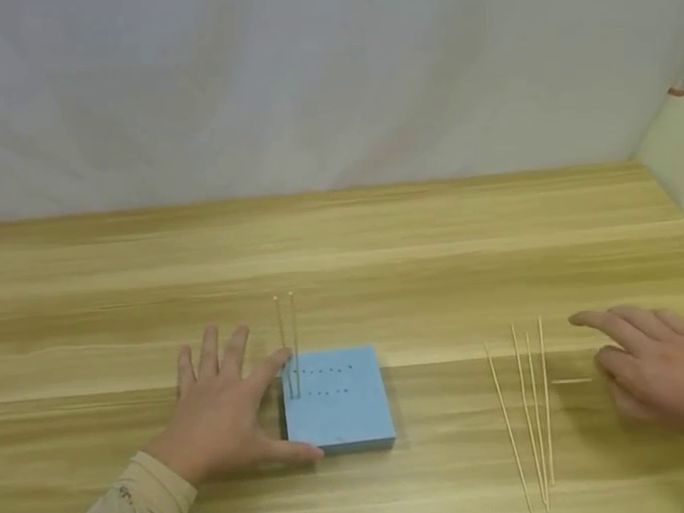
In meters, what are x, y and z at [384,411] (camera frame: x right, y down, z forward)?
(0.039, 0.162, 0.503)

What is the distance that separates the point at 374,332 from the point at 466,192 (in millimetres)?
260

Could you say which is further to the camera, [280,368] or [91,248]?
[91,248]

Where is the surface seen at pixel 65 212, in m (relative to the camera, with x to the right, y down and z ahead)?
(-0.390, -0.068, 0.682)

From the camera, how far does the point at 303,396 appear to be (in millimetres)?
503

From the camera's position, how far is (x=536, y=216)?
27.31 inches

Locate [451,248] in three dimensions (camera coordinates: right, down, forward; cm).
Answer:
(13.3, -1.2, 65.9)

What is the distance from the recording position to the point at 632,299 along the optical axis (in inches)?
25.11

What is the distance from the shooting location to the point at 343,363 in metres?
0.53

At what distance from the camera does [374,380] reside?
0.52 meters

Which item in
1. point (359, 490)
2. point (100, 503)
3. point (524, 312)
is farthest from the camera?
point (524, 312)

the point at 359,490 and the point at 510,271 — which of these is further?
the point at 510,271

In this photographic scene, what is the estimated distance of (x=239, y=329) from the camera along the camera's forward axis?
0.54m

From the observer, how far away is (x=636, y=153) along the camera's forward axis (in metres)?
0.76

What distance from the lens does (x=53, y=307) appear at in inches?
23.05

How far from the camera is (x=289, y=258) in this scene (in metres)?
0.64

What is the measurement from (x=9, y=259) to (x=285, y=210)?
37.4 cm

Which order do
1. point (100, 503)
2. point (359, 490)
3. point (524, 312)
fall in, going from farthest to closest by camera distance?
point (524, 312)
point (359, 490)
point (100, 503)

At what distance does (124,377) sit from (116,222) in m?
0.25

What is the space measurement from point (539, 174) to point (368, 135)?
251 mm

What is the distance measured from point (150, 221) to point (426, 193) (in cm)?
38.0

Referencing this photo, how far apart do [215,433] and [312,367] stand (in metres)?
0.13
